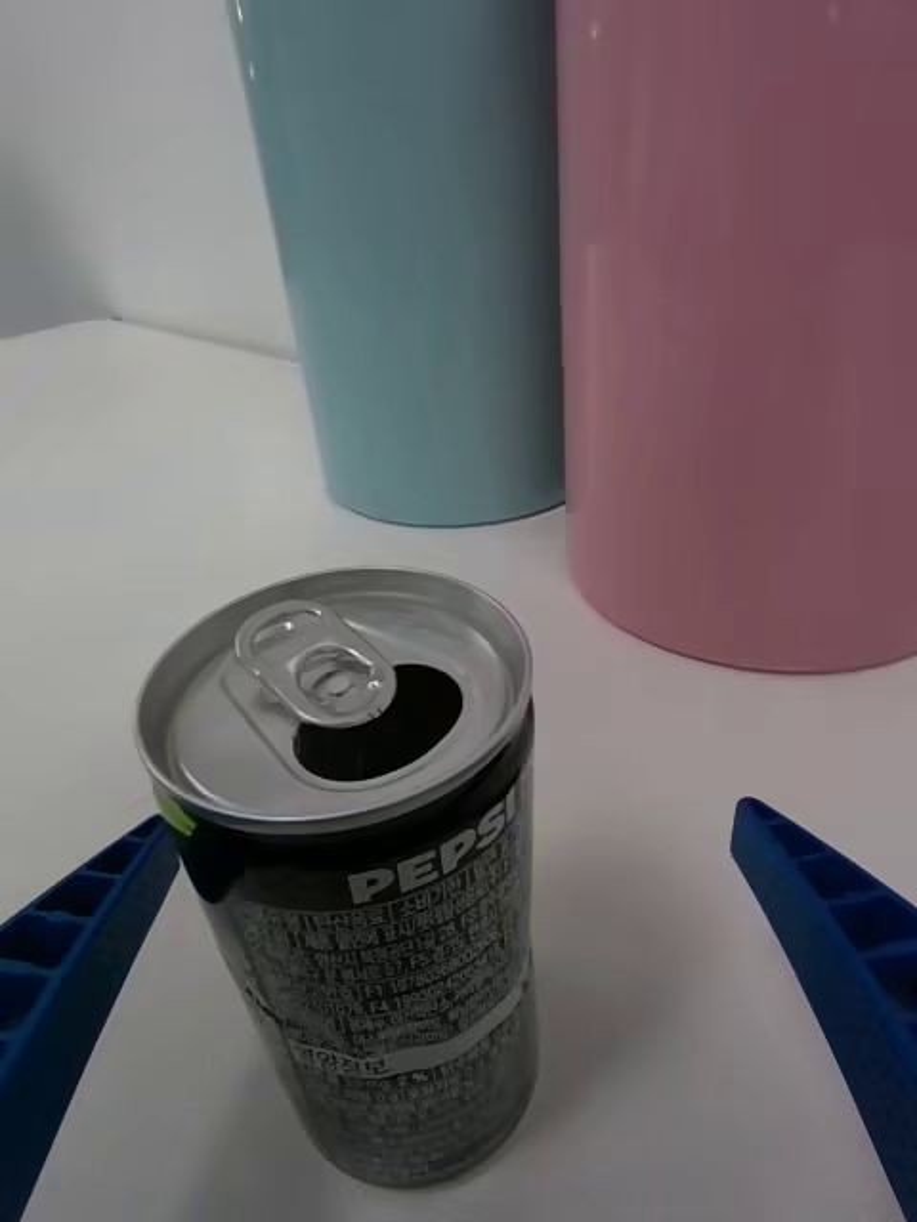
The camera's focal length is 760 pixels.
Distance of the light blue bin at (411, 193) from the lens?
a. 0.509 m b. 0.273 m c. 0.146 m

b

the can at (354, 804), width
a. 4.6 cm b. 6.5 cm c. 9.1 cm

a

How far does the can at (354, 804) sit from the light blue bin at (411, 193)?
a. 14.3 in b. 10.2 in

b

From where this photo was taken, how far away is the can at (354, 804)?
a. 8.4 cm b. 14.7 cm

a

